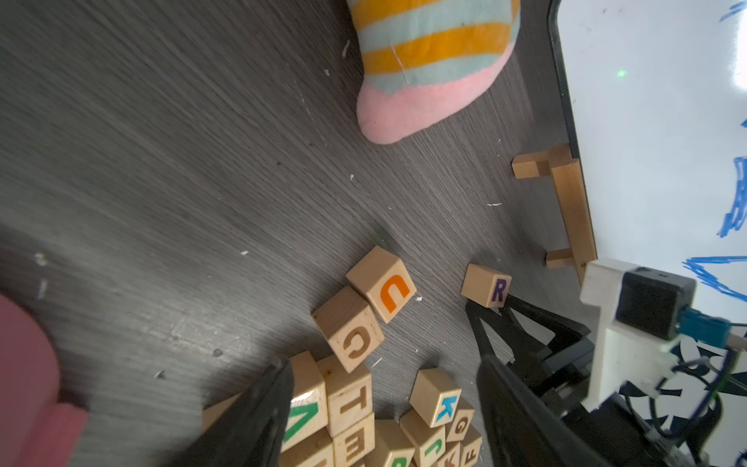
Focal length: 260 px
will need to grip the block at (379, 278), how wide is it
Options: 3.9 in | 2.4 in | 1.5 in | 6.2 in
1.5 in
Estimate the distance between the camera and the block at (379, 278).
Options: 22.6 in | 6.1 in | 43.6 in | 11.7 in
6.1 in
